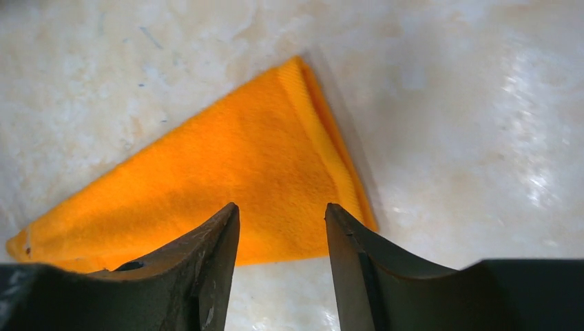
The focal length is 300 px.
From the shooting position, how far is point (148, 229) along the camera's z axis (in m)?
0.272

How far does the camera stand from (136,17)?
0.219 m

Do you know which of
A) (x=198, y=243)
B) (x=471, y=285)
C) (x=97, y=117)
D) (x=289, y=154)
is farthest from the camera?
(x=97, y=117)

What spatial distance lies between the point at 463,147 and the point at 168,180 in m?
0.216

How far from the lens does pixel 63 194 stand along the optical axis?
340mm

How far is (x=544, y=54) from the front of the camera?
0.130 m

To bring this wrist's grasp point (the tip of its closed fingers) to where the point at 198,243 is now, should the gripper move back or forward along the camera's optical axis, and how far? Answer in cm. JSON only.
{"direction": "back", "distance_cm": 5.8}

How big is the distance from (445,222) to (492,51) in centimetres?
9.2

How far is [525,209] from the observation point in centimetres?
15.1

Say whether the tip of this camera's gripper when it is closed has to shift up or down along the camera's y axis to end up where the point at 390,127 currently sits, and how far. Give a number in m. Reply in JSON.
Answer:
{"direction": "up", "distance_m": 0.043}

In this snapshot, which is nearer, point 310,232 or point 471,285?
point 471,285

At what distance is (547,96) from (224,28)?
0.588 feet

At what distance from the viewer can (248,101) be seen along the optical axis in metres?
0.195

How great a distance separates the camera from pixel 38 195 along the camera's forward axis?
0.366 metres

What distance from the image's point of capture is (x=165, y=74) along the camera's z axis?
8.80 inches

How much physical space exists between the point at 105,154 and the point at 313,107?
22.3cm

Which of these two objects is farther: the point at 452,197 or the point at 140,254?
the point at 140,254

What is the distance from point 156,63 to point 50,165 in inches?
8.49

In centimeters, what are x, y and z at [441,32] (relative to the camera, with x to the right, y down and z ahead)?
(7.3, -6.6, 14.3)

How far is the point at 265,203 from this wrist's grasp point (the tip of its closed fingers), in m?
0.062

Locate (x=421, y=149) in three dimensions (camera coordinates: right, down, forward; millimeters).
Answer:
(71, -10, 163)

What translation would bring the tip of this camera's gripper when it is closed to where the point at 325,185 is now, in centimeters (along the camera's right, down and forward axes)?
(2.5, -0.9, 3.9)

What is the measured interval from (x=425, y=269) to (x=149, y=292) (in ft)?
0.187

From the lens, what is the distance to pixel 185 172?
9.38 inches

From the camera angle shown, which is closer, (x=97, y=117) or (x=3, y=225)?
(x=97, y=117)

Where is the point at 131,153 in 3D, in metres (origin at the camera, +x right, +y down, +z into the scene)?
(-0.146, -0.013, 0.268)

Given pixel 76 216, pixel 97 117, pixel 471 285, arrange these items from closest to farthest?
1. pixel 471 285
2. pixel 97 117
3. pixel 76 216
